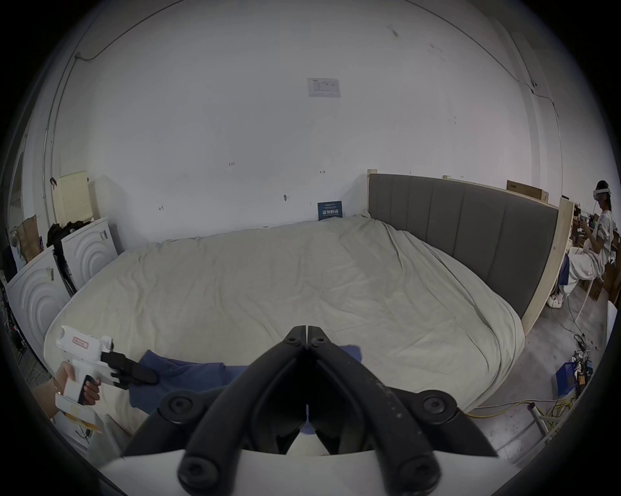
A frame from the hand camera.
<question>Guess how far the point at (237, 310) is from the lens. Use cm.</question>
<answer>45.9</answer>
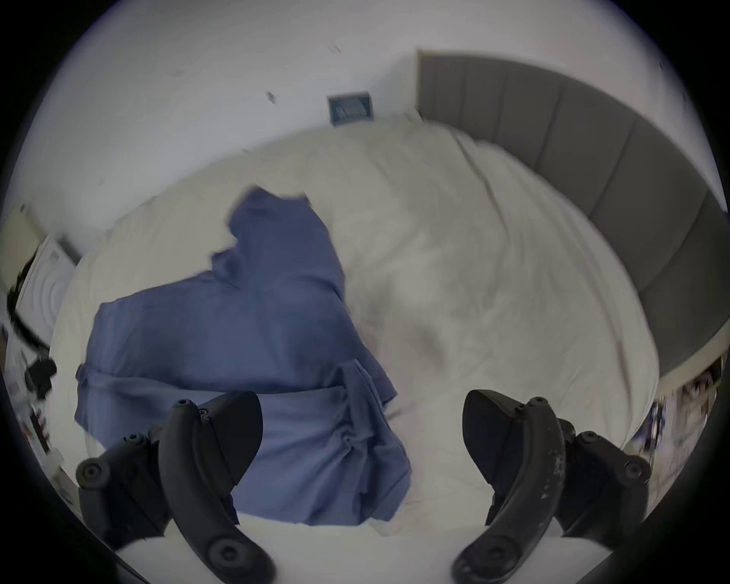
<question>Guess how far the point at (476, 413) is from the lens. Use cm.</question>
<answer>8.0</answer>
